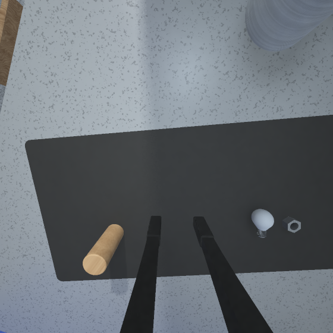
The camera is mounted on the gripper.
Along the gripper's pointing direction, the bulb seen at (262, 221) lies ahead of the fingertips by 73 mm.
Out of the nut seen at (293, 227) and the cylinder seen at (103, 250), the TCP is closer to the cylinder.
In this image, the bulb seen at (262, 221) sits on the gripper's right.
